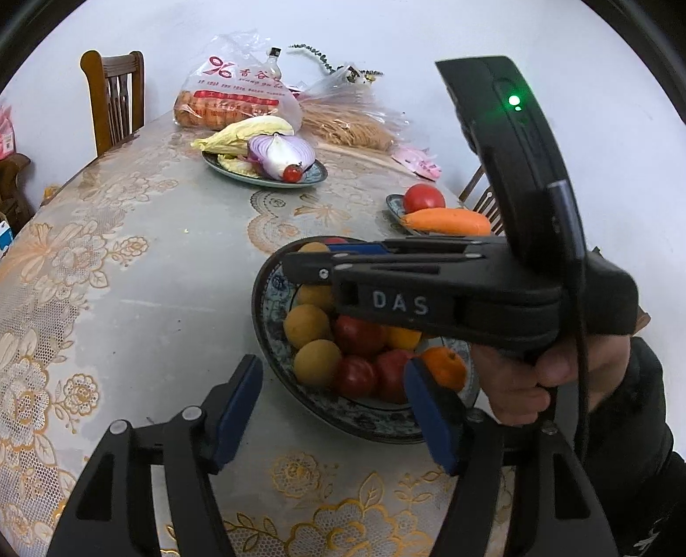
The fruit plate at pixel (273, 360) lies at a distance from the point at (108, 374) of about 3.7 inches.
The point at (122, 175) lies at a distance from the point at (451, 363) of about 15.0 inches.
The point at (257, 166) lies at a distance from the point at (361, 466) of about 12.0 inches.
